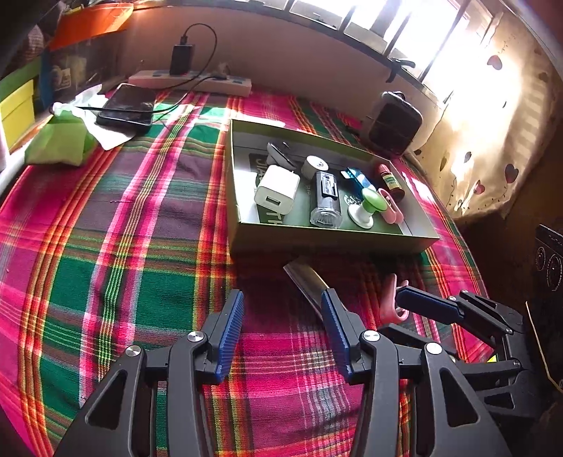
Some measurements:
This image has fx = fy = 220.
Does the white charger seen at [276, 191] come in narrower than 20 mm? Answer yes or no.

no

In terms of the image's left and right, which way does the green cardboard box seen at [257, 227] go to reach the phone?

left

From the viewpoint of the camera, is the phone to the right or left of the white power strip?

left

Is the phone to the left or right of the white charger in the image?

left

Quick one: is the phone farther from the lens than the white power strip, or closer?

closer

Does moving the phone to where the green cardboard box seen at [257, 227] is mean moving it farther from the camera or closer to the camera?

closer

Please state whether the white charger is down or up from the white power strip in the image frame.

down

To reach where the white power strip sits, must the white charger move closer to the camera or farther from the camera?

farther

